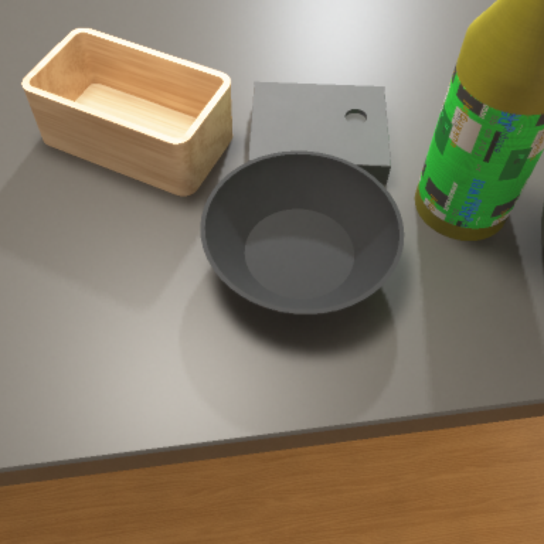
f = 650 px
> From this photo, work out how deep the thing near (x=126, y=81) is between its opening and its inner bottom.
5.1 centimeters
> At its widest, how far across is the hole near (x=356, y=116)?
1.7 centimeters
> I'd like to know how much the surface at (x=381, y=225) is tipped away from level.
51°
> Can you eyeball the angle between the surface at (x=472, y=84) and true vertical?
0°
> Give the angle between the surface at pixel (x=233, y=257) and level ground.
45°
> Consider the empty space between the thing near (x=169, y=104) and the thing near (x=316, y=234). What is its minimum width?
2.9 centimeters
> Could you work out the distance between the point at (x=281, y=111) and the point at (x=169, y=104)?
9.3 centimeters
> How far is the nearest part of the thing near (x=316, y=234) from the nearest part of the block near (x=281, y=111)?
0.8 centimeters
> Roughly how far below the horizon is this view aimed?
57°
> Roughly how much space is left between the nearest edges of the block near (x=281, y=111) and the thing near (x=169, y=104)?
1.5 centimeters
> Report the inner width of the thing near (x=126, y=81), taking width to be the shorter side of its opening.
6.9 centimeters
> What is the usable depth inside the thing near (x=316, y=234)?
3.1 centimeters
